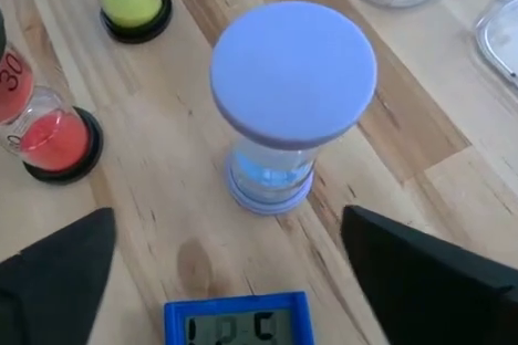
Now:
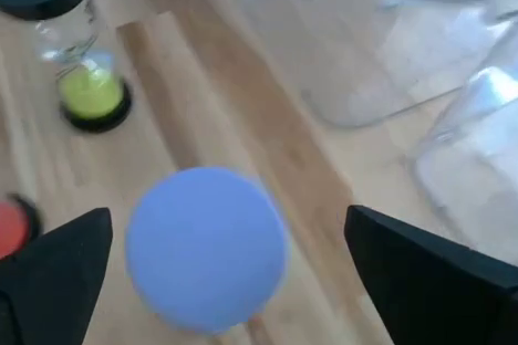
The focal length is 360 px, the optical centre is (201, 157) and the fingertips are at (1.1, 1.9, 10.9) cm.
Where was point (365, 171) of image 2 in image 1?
[424, 50]
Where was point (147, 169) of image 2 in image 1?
[197, 73]
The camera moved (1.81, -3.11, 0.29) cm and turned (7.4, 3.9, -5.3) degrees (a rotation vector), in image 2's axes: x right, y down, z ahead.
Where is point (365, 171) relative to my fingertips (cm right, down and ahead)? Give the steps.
Match in image 1: (424, 50)
Lens distortion: small
With the camera's turn undone = (424, 50) rotated by (-7.4, -3.9, 5.3) degrees = (393, 120)
Parallax in y = 120 − 171 = -51 px
Pixels from centre = 120 − 157 = -37 px
Depth = (focal length × move down − pixels from centre × move ahead) / parallax = (360 × (-3.11) − (-37) × 0.29) / (-51) = (-1119.6 − (-10.73)) / (-51) = -1108.87 / (-51) = 21.7 cm
Right of the camera = (x − centre x) × depth / focal length = (365 − 201) × 21.7 / 360 = 9.9 cm
Down from the camera = (y − centre y) × depth / focal length = (171 − 157) × 21.7 / 360 = 0.8 cm
From the fingertips = (right, down, depth) − fingertips = (9.9, 0.8, 21.7) − (1.1, 1.9, 10.9) = (8.8, -1.1, 10.8) cm
Is that point where the fingertips would close? no
